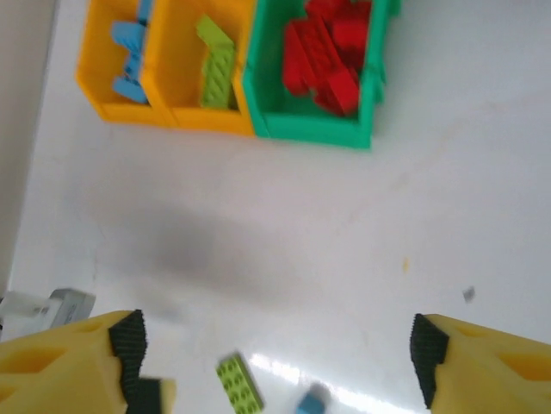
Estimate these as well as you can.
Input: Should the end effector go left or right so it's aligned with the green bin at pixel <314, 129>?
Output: right
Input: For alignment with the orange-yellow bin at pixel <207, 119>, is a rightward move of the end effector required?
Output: Nope
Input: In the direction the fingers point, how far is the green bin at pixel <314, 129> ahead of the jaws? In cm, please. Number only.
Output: 25.6
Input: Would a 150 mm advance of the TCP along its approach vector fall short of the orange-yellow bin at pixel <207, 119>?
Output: Yep
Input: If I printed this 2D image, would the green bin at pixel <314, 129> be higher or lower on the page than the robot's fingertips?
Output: Higher
